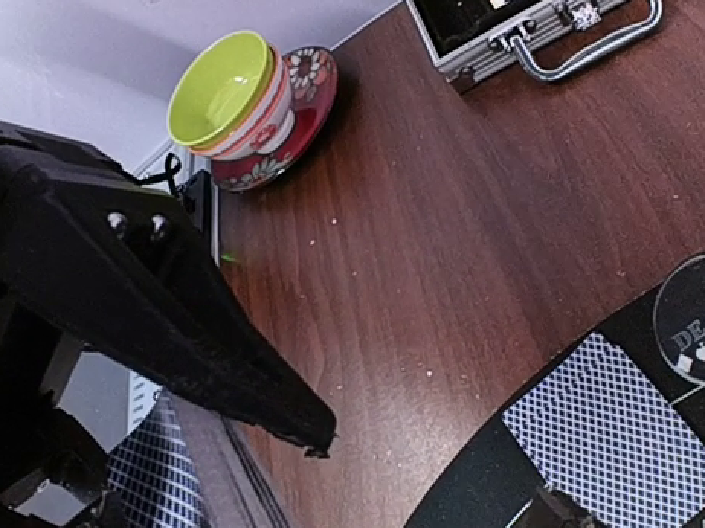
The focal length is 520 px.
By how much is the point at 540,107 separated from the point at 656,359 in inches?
6.67

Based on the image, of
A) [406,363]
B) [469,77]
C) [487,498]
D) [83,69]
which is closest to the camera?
[487,498]

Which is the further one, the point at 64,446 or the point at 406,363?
the point at 406,363

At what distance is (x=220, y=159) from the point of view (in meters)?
0.41

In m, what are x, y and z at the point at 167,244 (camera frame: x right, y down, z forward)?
(-0.047, -0.005, 0.127)

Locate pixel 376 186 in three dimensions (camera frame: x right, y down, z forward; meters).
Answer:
(0.017, -0.054, 0.358)

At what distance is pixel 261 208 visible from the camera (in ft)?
1.42

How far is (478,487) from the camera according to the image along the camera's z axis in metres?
0.23

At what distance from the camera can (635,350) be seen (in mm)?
212

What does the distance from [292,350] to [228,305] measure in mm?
227

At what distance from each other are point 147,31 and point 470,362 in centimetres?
46.4

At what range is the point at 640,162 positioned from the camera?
0.24 meters

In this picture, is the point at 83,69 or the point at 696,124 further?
the point at 83,69

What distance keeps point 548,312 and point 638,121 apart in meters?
0.12

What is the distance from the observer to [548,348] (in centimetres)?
24.1

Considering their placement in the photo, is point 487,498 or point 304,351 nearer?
point 487,498

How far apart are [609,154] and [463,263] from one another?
0.10 meters

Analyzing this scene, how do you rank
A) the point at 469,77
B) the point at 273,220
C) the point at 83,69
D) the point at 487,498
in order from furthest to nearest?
the point at 83,69, the point at 273,220, the point at 469,77, the point at 487,498

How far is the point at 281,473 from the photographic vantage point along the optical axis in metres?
0.31

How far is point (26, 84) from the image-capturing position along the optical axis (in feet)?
1.64

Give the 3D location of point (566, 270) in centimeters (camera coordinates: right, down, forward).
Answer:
(11.0, 0.4, 25.0)

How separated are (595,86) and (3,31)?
574mm

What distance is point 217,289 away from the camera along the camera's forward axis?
0.411ft
